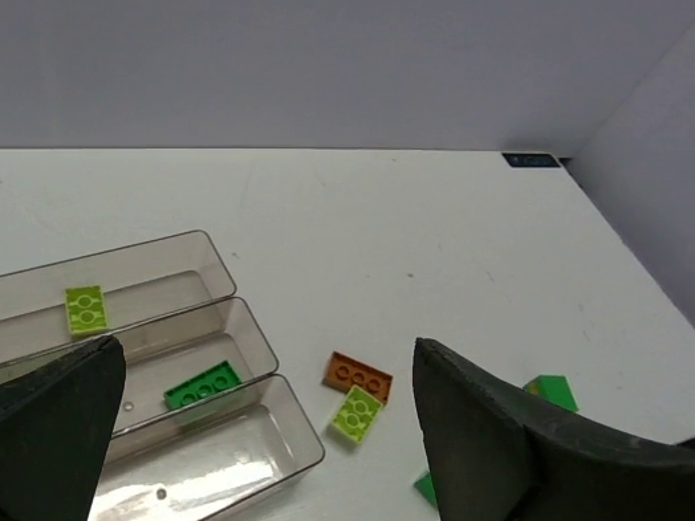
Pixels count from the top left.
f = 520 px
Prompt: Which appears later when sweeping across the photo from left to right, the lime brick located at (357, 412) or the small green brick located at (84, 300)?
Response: The lime brick

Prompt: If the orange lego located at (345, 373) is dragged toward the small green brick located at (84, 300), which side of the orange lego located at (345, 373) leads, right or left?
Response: Left

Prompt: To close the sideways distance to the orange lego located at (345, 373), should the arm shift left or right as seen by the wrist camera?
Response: Right

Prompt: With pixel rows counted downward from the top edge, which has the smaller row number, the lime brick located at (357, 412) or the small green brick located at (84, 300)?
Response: The small green brick

